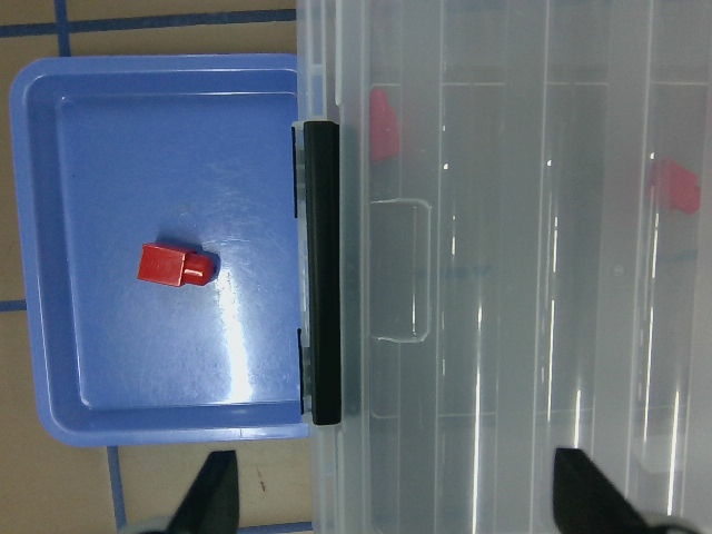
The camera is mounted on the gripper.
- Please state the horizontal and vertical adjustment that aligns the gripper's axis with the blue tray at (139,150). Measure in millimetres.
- You'd move 207 millimetres left and 130 millimetres up.
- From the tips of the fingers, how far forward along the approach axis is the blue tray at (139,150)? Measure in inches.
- The blue tray at (139,150): 12.2 inches.
